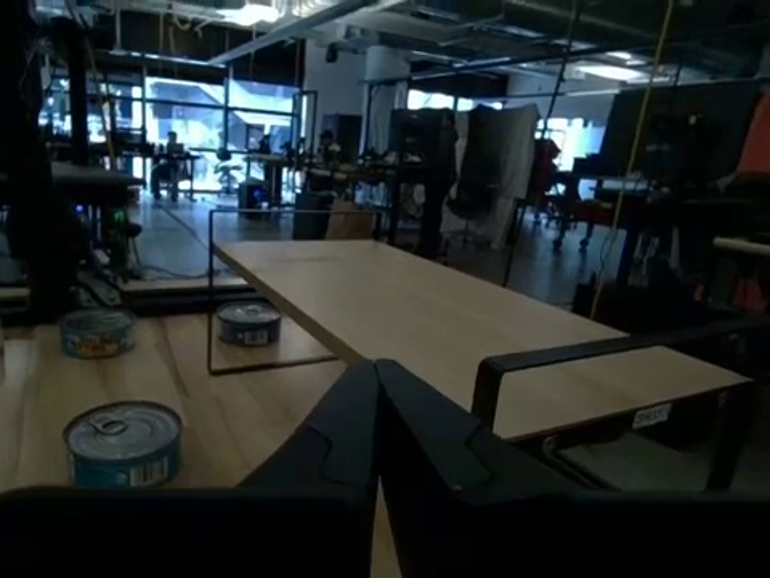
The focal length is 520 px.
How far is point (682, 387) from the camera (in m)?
0.270
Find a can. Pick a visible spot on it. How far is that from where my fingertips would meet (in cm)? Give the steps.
Where the fingertips would meet: at (372, 381), depth: about 10.9 cm
Can: at (122, 439), depth: about 38.1 cm
Forward = object depth - fingertip depth = 38.1 - 10.9 = 27.2 cm
Right of the fingertips: about -15.8 cm
Down from the fingertips: about 8.9 cm
Distance = sqrt(forward^2 + right^2 + down^2) = sqrt(27.2^2 + (-15.8)^2 + 8.9^2) = 32.7 cm
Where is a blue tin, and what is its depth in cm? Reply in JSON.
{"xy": [93, 328], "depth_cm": 59.5}
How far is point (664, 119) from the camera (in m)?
2.681
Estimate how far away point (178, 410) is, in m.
0.487
